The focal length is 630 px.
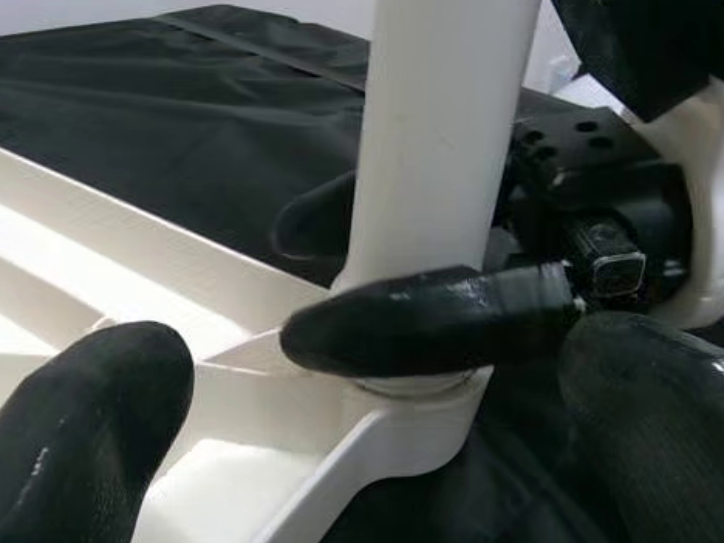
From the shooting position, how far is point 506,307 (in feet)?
0.424

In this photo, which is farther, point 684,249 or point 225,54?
point 225,54

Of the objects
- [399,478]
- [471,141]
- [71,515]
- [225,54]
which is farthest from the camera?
[225,54]

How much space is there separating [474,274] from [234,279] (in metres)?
0.093

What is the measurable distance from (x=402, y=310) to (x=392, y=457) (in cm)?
5.2

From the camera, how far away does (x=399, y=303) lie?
12.7cm

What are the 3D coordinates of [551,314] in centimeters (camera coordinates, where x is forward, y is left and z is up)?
(12.9, -3.8, -0.9)

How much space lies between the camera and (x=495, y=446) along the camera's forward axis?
0.619ft

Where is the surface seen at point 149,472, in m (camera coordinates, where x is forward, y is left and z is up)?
(0.084, 0.029, -0.028)

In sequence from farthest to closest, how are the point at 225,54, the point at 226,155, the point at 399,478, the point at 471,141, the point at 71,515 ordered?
the point at 225,54
the point at 226,155
the point at 399,478
the point at 471,141
the point at 71,515

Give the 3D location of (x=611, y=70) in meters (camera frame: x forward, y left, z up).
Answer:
(0.139, -0.053, 0.042)

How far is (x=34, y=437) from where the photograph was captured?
0.198ft

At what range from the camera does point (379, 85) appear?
12.1cm

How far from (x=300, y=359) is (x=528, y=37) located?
0.080m

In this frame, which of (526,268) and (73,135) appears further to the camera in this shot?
(73,135)

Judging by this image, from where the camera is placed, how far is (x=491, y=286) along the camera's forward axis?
0.429 ft

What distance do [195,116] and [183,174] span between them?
3.32 inches

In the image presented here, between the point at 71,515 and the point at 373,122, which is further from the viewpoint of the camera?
the point at 373,122

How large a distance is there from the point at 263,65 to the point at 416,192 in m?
0.406

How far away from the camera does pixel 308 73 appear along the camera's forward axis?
1.591ft

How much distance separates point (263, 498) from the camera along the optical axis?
156 mm

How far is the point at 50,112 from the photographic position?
0.362 m

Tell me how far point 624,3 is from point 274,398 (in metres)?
0.120
